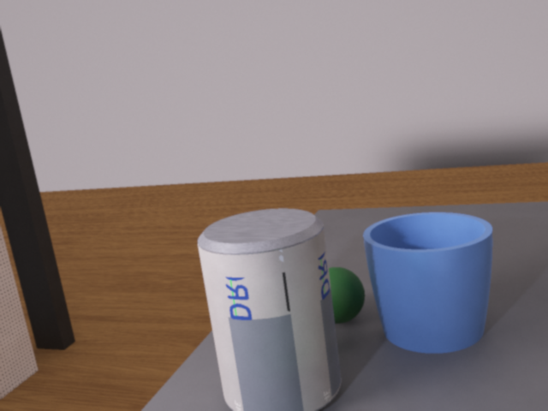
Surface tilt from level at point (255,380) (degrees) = 90 deg
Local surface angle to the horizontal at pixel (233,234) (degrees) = 0 deg
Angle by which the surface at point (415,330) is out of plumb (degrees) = 9 deg
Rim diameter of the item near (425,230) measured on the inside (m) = 0.08m
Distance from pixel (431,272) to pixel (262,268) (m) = 0.12m
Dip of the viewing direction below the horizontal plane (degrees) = 14 deg
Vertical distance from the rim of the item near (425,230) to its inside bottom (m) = 0.07m
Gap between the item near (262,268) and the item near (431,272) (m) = 0.04m
